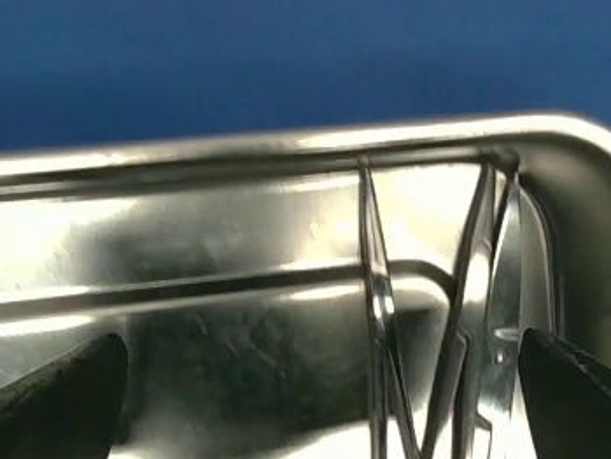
Query: I want to know how far point (429,7) is from the camera.
(A) 0.088 meters
(B) 0.045 meters
(C) 0.172 meters
Result: C
Query: I want to know how far point (422,95) is from the camera.
(A) 0.331 meters
(B) 0.173 meters
Result: B
Query: I want to know how far point (450,7) is from the camera.
(A) 0.287 meters
(B) 0.173 meters
Result: B
Query: I want to know how far point (97,172) is from the camera.
(A) 0.043 meters
(B) 0.131 meters
(C) 0.075 meters
Result: B
Query: I want to know how far point (442,191) is from the camera.
(A) 0.527 meters
(B) 0.176 meters
(C) 0.305 meters
Result: B
Query: I want to know how far point (105,424) is from the camera.
(A) 0.139 meters
(B) 0.574 meters
(C) 0.069 meters
(D) 0.283 meters
Result: A
